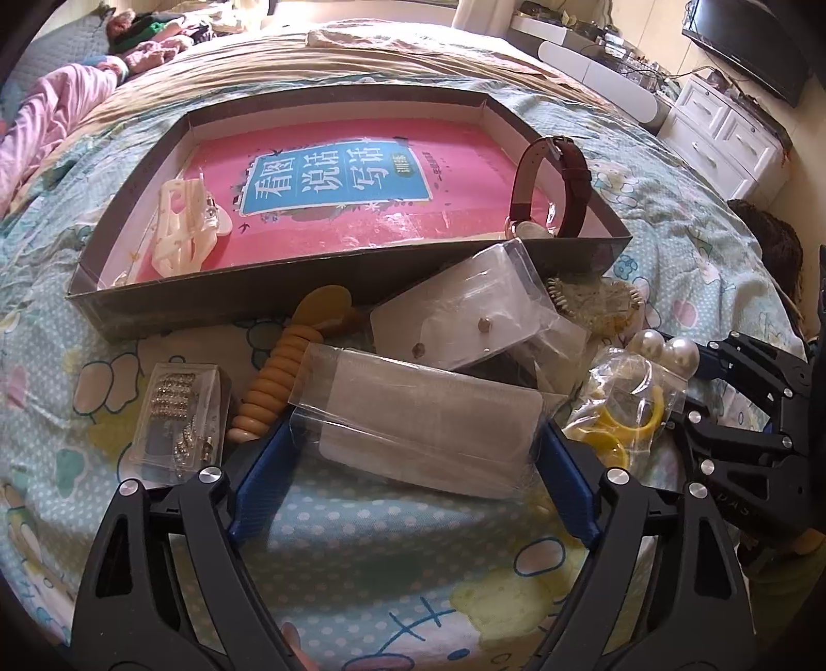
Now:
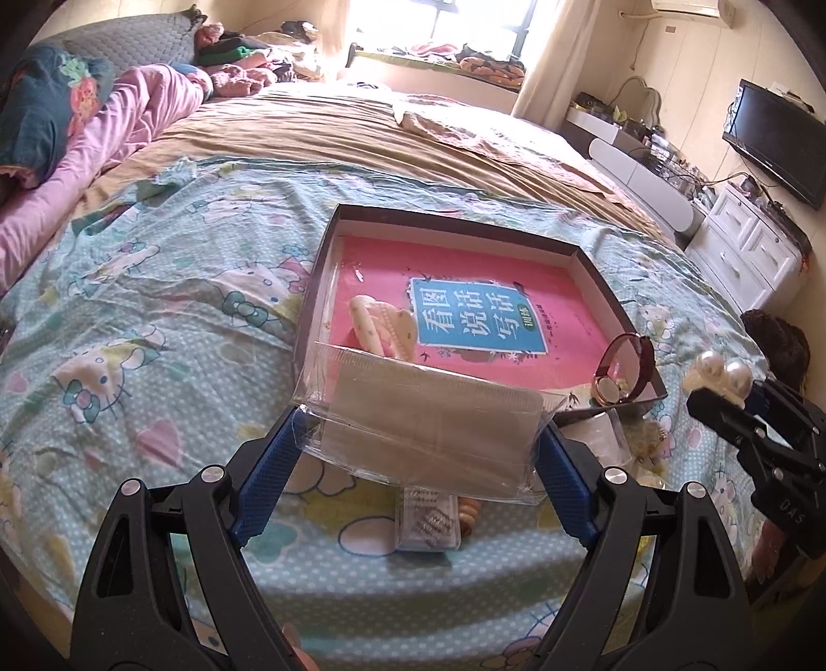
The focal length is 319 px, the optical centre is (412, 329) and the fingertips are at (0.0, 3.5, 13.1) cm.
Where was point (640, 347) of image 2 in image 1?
[557, 150]
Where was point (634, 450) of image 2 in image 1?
[590, 322]
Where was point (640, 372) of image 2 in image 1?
[567, 190]
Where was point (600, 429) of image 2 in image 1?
[488, 270]
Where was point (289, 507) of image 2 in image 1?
[80, 430]
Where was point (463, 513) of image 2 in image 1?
[239, 430]
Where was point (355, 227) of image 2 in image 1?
[208, 130]
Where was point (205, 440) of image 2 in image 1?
[41, 375]
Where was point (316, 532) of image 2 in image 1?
[99, 459]
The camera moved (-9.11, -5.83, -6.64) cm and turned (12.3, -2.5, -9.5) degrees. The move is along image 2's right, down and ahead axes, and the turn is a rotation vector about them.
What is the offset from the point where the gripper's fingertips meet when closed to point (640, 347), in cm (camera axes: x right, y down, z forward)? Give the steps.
In image 1: (557, 150)
Lens distortion: too large to triangulate
Depth: about 20.1 cm
Right of the camera: about 17.7 cm
Down from the camera: about 1.4 cm
Offset = (right, down, depth) - fingertips = (17.7, 1.4, 20.1) - (0.0, 3.5, 13.1) = (17.7, -2.1, 7.0) cm
Between the fingers? no
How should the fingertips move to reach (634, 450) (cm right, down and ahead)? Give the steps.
In image 1: (590, 322)
Lens distortion: too large to triangulate
Depth: about 20.6 cm
Right of the camera: about 18.7 cm
Down from the camera: about 10.3 cm
Offset = (right, down, depth) - fingertips = (18.7, 10.3, 20.6) - (0.0, 3.5, 13.1) = (18.7, 6.8, 7.5) cm
Between the fingers? no
